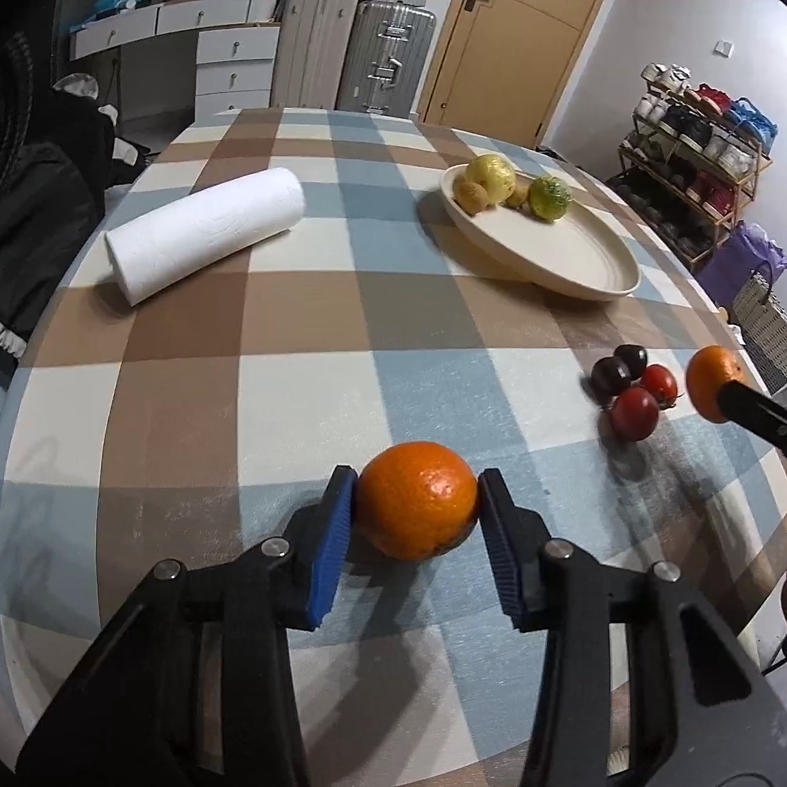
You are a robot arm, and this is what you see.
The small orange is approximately 3.7cm in width.
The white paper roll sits 17.1cm from the camera.
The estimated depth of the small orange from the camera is 10.2cm.
